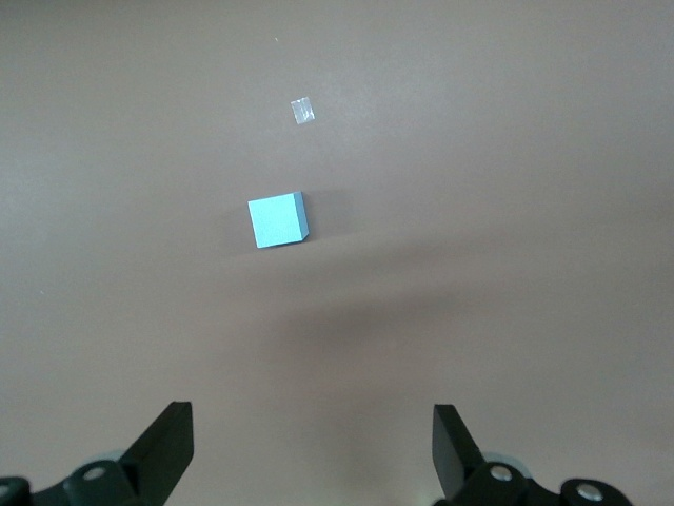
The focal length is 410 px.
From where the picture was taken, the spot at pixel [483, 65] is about 509 millimetres away.
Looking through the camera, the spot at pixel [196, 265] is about 589 millimetres away.
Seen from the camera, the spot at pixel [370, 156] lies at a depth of 542 millimetres.
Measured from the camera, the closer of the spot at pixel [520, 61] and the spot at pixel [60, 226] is the spot at pixel [520, 61].
